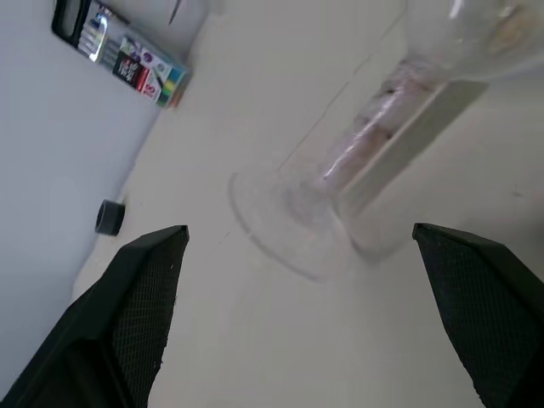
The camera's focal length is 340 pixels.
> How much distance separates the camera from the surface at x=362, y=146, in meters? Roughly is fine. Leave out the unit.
0.17
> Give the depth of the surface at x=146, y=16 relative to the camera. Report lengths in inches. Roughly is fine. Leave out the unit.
20
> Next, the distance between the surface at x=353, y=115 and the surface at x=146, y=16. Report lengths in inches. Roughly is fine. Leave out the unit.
19
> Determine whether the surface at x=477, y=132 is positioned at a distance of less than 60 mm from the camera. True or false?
false
